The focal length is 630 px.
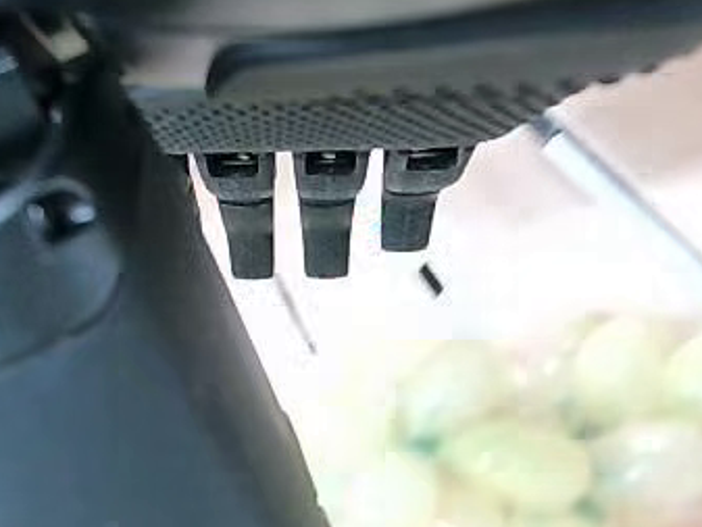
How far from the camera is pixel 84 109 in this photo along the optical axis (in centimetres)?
4.9

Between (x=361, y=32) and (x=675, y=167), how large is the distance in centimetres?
21.5

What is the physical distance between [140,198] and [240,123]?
3.1 centimetres

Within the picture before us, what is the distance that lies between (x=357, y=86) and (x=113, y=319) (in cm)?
3.1

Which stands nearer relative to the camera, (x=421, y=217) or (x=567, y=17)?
(x=567, y=17)

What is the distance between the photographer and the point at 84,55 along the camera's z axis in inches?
2.01

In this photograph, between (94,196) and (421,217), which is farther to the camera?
(421,217)

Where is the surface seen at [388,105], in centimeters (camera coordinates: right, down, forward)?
(0.4, -1.8, 7.8)

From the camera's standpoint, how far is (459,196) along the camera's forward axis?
10.85 inches

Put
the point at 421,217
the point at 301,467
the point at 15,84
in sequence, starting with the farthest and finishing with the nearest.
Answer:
1. the point at 421,217
2. the point at 301,467
3. the point at 15,84

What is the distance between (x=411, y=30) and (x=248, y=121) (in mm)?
35

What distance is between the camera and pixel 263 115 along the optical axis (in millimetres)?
81

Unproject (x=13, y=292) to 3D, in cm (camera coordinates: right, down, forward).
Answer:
(-2.7, 0.2, 4.6)

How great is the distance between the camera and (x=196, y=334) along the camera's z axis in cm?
5.7

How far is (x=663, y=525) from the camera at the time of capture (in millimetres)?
173

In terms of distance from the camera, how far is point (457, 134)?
8.4 cm

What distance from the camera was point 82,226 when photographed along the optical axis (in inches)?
1.86

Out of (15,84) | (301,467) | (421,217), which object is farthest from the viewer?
(421,217)

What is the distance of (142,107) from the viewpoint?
0.075m

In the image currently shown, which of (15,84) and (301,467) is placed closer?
(15,84)

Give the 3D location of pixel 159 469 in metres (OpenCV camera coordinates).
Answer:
(-0.018, 0.020, 0.056)
